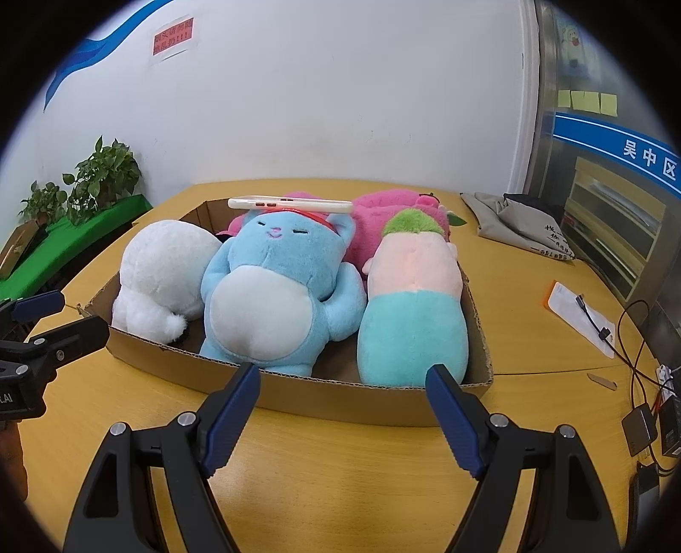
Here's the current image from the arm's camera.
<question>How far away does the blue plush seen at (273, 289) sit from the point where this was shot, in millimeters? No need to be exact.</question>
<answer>Around 223 millimetres</answer>
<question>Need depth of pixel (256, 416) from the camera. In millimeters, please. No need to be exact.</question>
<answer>Around 222 millimetres</answer>
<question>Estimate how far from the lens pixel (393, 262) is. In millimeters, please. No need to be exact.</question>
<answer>Around 223 millimetres</answer>
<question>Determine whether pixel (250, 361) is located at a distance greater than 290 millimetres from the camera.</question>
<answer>No</answer>
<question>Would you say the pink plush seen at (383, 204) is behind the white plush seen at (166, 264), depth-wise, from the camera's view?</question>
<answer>Yes</answer>
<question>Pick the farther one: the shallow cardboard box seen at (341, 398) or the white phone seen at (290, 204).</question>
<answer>The white phone</answer>
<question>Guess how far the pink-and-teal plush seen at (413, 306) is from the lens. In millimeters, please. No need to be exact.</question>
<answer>Around 196 millimetres</answer>
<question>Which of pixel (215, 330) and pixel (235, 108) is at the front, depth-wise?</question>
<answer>Pixel (215, 330)</answer>
